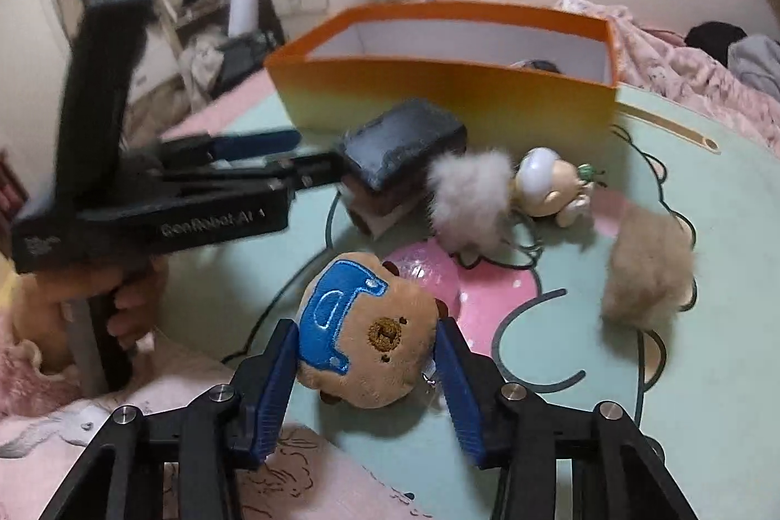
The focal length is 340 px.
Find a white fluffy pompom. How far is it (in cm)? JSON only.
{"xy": [471, 184], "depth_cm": 13.1}
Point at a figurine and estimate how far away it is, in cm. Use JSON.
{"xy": [367, 323], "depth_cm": 11.0}
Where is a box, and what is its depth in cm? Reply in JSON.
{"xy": [447, 39], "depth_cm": 25.4}
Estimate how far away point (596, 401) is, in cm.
9.9
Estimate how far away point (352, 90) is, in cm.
20.2
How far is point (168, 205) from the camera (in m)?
0.101
